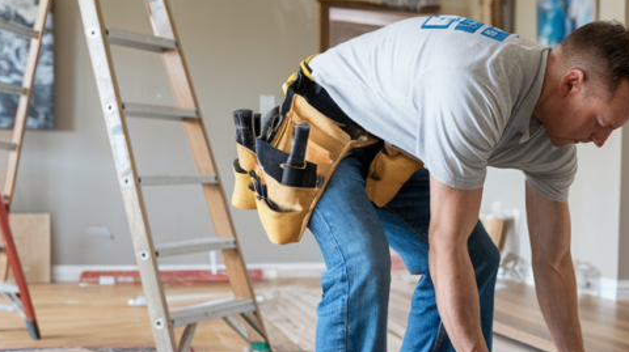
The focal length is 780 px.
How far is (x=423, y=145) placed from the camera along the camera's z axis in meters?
1.35

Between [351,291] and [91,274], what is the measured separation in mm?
4650

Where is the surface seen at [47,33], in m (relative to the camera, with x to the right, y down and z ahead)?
(-1.83, -0.98, 5.81)

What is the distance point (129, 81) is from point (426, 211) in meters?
4.50

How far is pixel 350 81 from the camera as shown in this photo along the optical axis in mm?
1558

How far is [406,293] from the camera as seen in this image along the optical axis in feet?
14.0

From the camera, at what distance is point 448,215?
129 centimetres

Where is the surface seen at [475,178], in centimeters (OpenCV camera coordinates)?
(27, 0, 128)

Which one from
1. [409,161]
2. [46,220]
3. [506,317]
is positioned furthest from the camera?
[46,220]

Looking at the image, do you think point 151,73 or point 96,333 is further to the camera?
point 151,73

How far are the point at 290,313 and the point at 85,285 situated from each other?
77.6 inches

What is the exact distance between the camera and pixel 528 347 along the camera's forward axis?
3.21 m

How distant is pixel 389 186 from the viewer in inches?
65.8

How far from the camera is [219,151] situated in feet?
19.7

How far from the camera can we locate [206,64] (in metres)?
6.03

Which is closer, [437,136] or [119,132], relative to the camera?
[437,136]

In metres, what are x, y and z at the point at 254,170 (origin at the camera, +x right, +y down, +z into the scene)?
(-0.12, -0.01, 1.70)

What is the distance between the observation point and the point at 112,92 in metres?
2.68

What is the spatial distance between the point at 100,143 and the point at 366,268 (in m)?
4.76

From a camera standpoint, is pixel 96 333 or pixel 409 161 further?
pixel 96 333

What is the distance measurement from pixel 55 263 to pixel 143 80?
145 cm

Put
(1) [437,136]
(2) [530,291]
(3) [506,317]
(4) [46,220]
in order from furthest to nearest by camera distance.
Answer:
(4) [46,220] > (2) [530,291] > (3) [506,317] > (1) [437,136]
